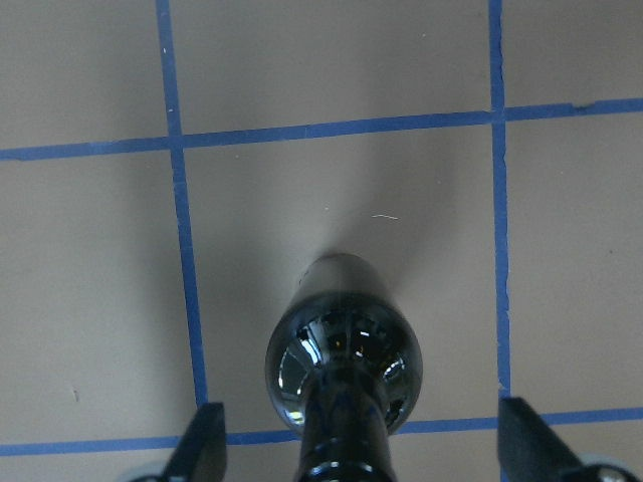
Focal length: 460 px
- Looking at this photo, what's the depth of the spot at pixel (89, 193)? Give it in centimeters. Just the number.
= 35.7
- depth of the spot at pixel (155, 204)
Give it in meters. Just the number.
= 0.357
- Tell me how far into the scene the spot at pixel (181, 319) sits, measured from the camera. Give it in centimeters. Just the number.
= 36.7
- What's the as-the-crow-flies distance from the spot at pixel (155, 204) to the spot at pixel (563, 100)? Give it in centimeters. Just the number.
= 31.5
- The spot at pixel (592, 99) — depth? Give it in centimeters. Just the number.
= 34.0
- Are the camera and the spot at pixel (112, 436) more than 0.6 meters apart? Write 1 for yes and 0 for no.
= 0
